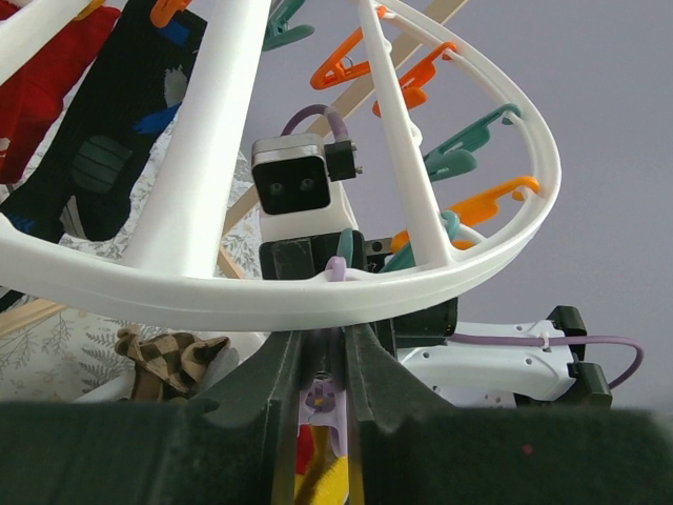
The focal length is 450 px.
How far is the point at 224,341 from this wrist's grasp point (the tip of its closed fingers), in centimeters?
38.6

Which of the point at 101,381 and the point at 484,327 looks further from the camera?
the point at 101,381

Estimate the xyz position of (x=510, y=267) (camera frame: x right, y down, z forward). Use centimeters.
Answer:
(31.3, 2.8, 81.5)

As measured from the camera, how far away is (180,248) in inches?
4.47

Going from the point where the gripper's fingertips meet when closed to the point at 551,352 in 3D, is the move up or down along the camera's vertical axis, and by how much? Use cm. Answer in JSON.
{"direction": "down", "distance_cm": 7.1}

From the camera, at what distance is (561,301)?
2.594 ft

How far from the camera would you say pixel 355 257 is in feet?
0.825

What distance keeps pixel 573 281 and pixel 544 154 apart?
2.230ft

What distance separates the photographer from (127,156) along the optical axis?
412mm

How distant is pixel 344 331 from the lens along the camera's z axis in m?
0.120

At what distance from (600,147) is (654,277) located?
0.224 m

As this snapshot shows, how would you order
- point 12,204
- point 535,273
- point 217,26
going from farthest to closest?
point 535,273 > point 12,204 > point 217,26

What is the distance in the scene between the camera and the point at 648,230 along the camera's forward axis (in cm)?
69.5

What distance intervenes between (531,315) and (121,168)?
716 millimetres

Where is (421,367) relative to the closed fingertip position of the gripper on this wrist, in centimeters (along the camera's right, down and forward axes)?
(7.7, 7.9, 24.0)

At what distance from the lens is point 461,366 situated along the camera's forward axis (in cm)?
39.5

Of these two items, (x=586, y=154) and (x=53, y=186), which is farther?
(x=586, y=154)

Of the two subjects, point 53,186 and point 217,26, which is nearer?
point 217,26

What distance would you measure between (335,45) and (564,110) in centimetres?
41.3

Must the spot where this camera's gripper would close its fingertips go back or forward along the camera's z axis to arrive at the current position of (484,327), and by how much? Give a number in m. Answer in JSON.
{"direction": "forward", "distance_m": 0.267}

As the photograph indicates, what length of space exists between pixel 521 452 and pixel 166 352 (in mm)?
484

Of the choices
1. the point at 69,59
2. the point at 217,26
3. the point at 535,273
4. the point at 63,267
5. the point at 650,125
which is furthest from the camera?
the point at 535,273

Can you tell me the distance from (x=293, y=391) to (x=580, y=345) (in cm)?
43.2

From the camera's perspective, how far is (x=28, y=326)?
49.7cm

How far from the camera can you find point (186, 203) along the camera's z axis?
0.400 ft

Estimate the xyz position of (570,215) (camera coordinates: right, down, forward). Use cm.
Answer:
(38.1, -6.1, 73.7)

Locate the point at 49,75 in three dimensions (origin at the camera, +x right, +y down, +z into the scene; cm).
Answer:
(-21.8, -13.5, 33.9)
